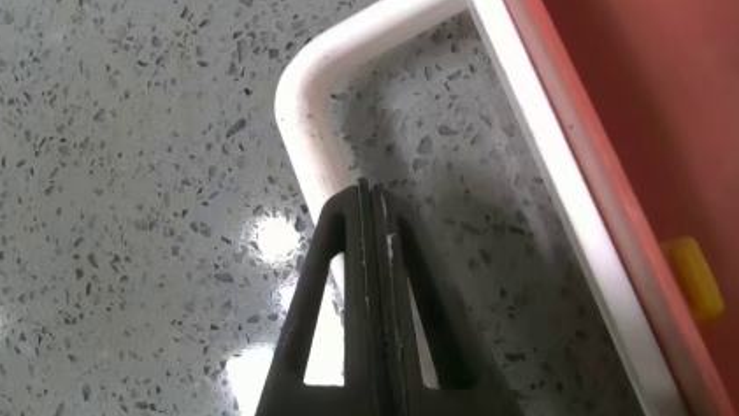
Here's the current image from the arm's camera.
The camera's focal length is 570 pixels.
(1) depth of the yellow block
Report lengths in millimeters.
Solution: 129 mm
